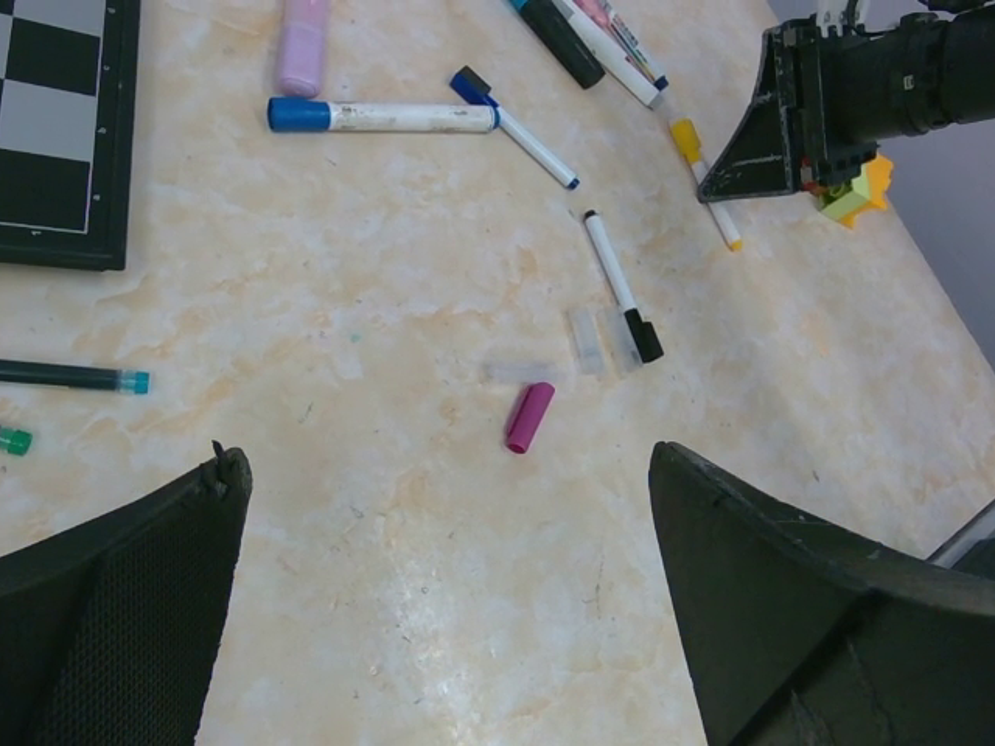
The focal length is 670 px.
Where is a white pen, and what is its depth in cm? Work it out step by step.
Pixel: (468, 84)
Opposite edges: (456, 73), (572, 188)
Apparent size = sqrt((572 - 456)**2 + (188 - 73)**2) = 163 px
Actual size ~ 10.3 cm
Distance from the camera = focal length * actual size / apparent size = 670 * 10.3 / 163 = 42.3 cm
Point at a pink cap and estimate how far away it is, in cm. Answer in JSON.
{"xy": [537, 397], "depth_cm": 35.8}
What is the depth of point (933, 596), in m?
0.07
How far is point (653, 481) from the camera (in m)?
0.15
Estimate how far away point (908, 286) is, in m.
0.58
